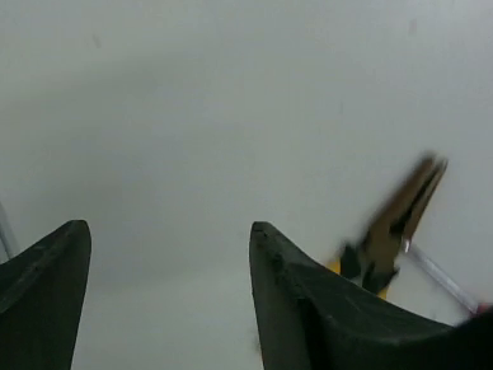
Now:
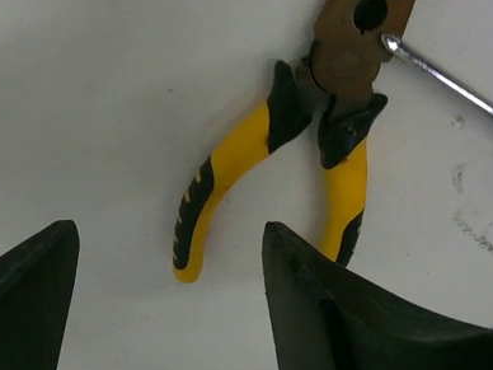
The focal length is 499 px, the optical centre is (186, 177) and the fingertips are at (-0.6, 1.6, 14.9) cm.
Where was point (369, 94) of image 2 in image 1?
[391, 265]
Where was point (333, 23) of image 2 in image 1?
[379, 229]
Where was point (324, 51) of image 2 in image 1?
[372, 241]
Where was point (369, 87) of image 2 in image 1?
[392, 261]
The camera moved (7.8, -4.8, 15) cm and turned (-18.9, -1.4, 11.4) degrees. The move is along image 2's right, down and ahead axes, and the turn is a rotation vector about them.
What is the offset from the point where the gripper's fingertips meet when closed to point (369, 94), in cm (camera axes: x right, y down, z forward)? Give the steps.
Match in image 1: (391, 265)
Lens distortion: small
Without the rotation = (391, 265) rotated by (18.9, 1.4, -11.4) degrees = (405, 55)
Shift in y = 55 - 94 = -39 px
Pixels from centre = 55 - 177 = -122 px
Depth = (focal length · move down - pixels from centre · move ahead) / shift = (499 · (-4.8) - (-122) · 15) / (-39) = (-2395.2 - (-1830)) / (-39) = -565.2 / (-39) = 14.5 cm
Right of the camera = (x - centre x) · depth / focal length = (369 - 186) · 14.5 / 499 = 5.3 cm
Down from the camera = (y - centre y) · depth / focal length = (94 - 177) · 14.5 / 499 = -2.4 cm
Offset = (right, down, depth) - fingertips = (5.3, -2.4, 14.5) - (-0.6, 1.6, 14.9) = (5.9, -4.0, -0.4) cm
Between the fingers? no
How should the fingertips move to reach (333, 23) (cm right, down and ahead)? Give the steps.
Match in image 1: (379, 229)
Lens distortion: small
Without the rotation = (379, 229) rotated by (18.9, 1.4, -11.4) degrees = (390, 20)
Shift in x = 390 - 333 = 57 px
Pixels from centre = 390 - 186 = 204 px
Depth = (focal length · move right - pixels from centre · move ahead) / shift = (499 · 7.8 - 204 · 15) / 57 = (3892.2 - 3060) / 57 = 832.2 / 57 = 14.6 cm
Right of the camera = (x - centre x) · depth / focal length = (333 - 186) · 14.6 / 499 = 4.3 cm
Down from the camera = (y - centre y) · depth / focal length = (23 - 177) · 14.6 / 499 = -4.5 cm
Offset = (right, down, depth) - fingertips = (4.3, -4.5, 14.6) - (-0.6, 1.6, 14.9) = (4.9, -6.1, -0.3) cm
Between the fingers? no
